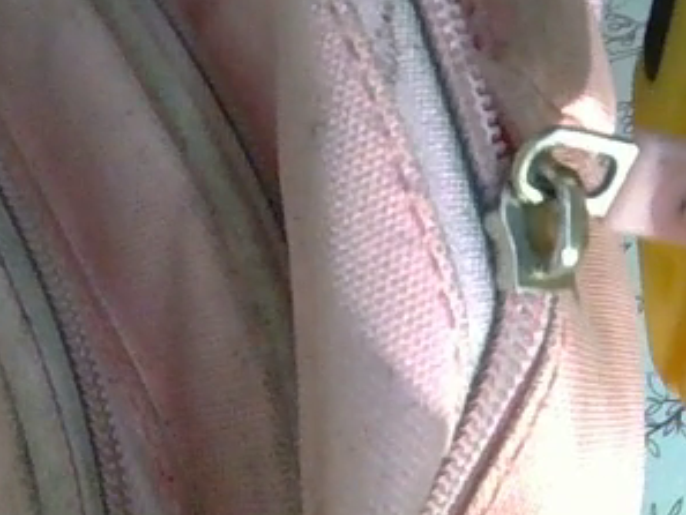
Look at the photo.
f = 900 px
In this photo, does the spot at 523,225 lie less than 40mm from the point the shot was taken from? no
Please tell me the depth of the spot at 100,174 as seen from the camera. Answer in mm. Maybe 117mm.
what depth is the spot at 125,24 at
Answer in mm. It's roughly 120mm from the lens.
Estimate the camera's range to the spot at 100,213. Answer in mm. About 117mm from the camera.
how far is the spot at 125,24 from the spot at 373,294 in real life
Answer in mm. Roughly 62mm.
